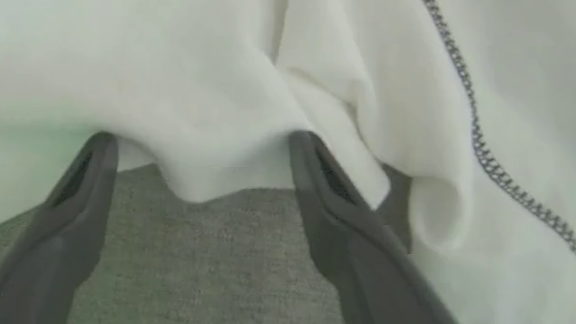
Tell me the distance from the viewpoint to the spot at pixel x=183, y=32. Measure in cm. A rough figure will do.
That's 13 cm.
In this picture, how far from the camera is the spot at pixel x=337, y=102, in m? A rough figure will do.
Depth: 0.15 m.
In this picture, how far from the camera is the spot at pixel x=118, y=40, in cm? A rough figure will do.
Roughly 12 cm.
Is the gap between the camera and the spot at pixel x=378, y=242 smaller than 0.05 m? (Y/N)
N
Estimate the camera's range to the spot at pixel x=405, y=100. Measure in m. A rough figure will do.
Depth: 0.14 m.
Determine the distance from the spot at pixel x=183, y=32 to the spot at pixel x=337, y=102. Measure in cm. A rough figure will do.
Looks like 5 cm.
